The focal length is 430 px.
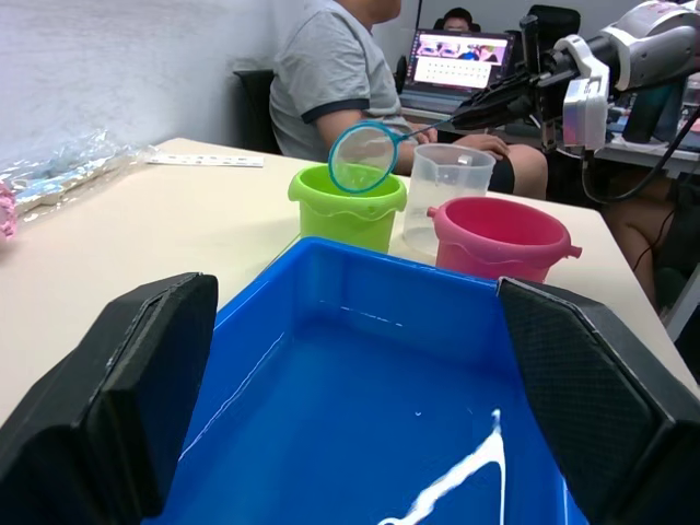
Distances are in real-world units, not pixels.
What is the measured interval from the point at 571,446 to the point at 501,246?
28.0 centimetres

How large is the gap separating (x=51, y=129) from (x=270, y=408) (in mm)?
628

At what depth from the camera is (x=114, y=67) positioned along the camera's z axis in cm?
75.1

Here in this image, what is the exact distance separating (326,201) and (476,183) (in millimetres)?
179

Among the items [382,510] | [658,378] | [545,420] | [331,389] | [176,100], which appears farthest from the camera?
[176,100]

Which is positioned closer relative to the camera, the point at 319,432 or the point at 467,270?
the point at 319,432

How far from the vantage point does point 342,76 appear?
0.958 m

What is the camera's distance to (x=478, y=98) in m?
0.401

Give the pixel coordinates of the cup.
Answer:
[443,197]

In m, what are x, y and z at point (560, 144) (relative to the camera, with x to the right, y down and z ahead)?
(0.183, -0.099, 0.360)

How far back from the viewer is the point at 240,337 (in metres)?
0.269

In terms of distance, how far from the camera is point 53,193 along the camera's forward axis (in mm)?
559

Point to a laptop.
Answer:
[459, 61]

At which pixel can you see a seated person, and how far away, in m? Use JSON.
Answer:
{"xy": [345, 81], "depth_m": 0.959}

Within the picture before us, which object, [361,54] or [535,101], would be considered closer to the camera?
[535,101]

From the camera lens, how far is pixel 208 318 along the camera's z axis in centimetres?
9.4

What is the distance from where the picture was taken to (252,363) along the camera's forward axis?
0.290 meters

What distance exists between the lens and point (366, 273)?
32.9cm

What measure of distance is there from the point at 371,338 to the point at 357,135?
0.211m

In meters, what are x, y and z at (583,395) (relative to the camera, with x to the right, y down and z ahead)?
(0.039, 0.022, 0.069)
